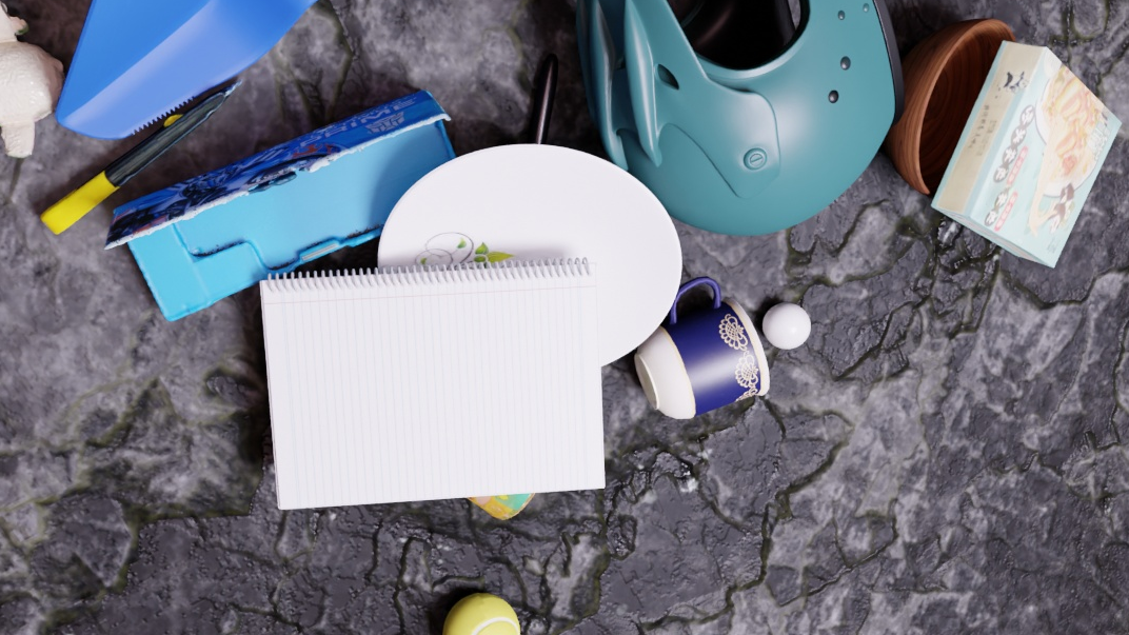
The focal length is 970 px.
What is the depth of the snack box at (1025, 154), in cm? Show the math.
Opposite edges: (1067, 66), (985, 238)
Physical size ≈ 16.1 cm
Apparent size = √((1067 − 985)² + (238 − 66)²) = 191 px
Distance = focal length × physical size ÷ apparent size = 970 × 16.1 ÷ 191 = 81.8 cm
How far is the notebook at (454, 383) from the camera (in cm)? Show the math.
Opposite edges: (267, 383), (601, 383)
Physical size ≈ 24.9 cm
Apparent size = 601 − 267 = 334 px
Distance = focal length × physical size ÷ apparent size = 970 × 24.9 ÷ 334 = 72.3 cm
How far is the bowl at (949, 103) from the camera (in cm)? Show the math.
Opposite edges: (999, 20), (911, 187)
Physical size ≈ 15.7 cm
Apparent size = √((999 − 911)² + (187 − 20)²) = 189 px
Distance = focal length × physical size ÷ apparent size = 970 × 15.7 ÷ 189 = 80.6 cm
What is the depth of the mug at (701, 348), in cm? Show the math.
Opposite edges: (685, 282), (725, 406)
Physical size ≈ 10.7 cm
Apparent size = √((725 − 685)² + (406 − 282)²) = 130 px
Distance = focal length × physical size ÷ apparent size = 970 × 10.7 ÷ 130 = 79.8 cm
